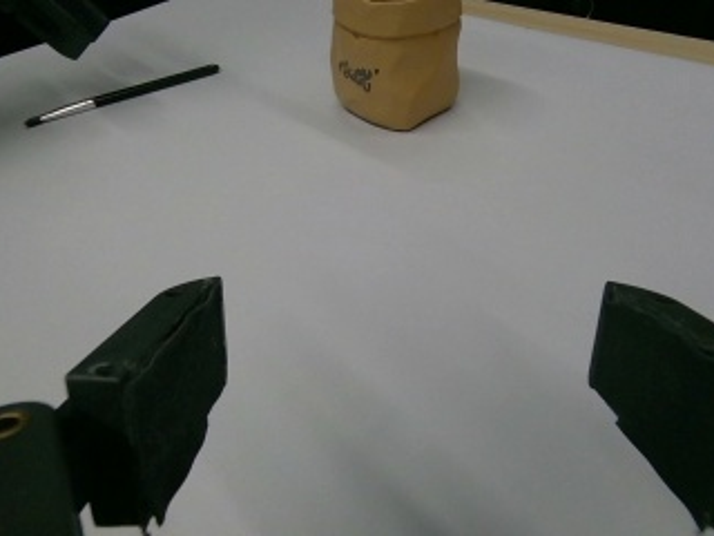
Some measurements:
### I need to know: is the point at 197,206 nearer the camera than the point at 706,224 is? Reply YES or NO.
NO

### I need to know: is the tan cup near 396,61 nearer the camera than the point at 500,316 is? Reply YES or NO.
NO

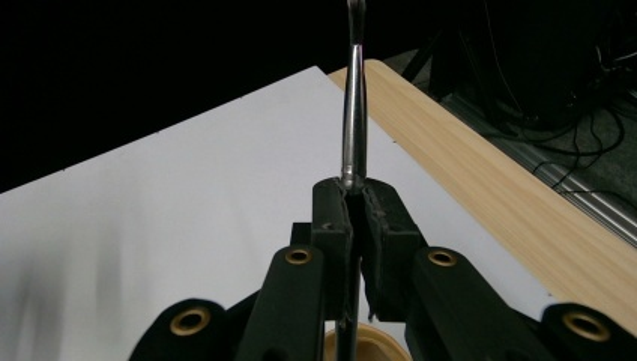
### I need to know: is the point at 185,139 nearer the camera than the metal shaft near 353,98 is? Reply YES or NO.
NO

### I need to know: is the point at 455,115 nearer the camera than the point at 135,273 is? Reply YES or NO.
NO

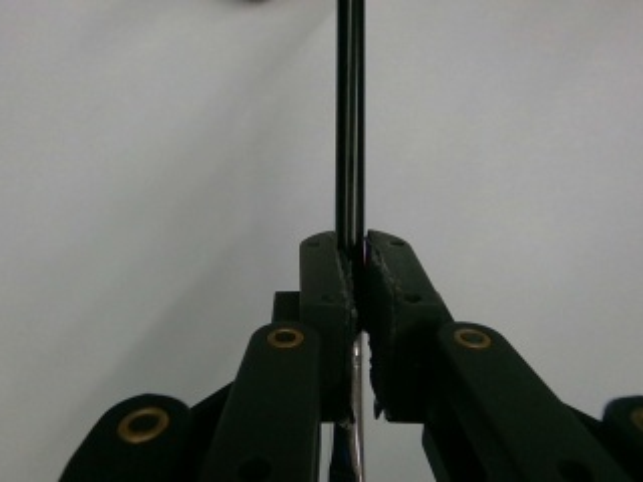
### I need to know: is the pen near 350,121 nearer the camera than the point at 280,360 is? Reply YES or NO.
NO

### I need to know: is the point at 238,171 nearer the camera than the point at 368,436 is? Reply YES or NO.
NO

